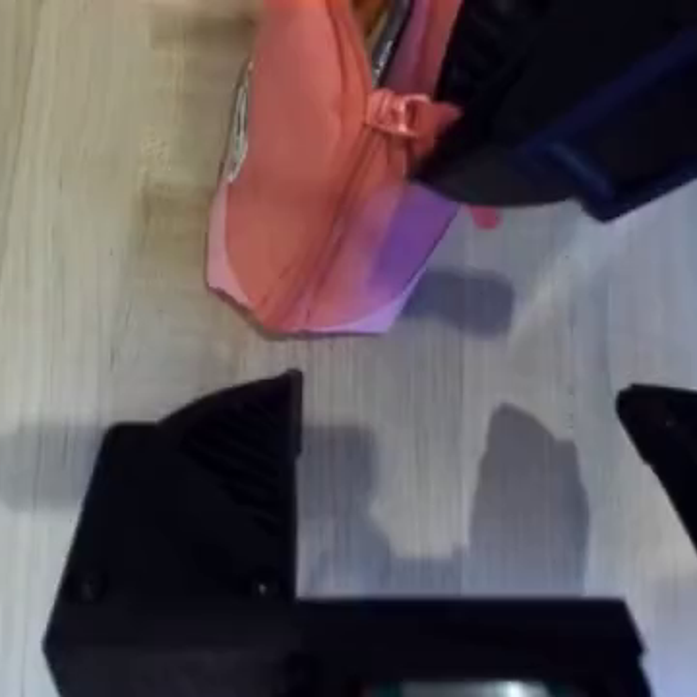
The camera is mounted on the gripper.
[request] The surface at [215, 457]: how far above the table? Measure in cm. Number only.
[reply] 15.0
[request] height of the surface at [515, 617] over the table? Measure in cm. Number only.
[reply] 19.1
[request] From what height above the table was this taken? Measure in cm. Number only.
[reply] 26.9
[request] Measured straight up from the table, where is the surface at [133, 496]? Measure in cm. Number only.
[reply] 15.6
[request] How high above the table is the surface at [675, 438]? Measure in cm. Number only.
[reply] 13.7
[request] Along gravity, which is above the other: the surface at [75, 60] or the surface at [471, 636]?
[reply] surface at [471, 636]
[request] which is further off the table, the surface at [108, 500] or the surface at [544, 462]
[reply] surface at [108, 500]
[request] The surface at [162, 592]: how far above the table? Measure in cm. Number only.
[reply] 17.3
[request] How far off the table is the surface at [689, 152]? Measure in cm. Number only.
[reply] 15.5
